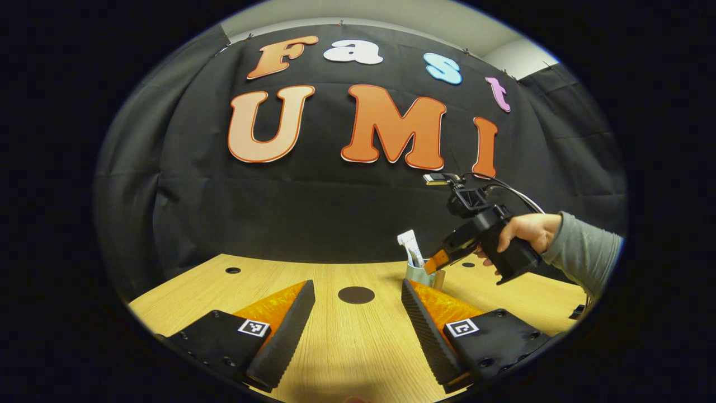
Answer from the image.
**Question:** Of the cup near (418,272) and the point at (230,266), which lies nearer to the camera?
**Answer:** That would be the cup near (418,272).

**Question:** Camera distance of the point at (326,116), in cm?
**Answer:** Depth: 52 cm.

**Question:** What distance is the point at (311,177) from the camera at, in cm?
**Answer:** Estimated at 56 cm.

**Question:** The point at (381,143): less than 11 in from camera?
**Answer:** Nope

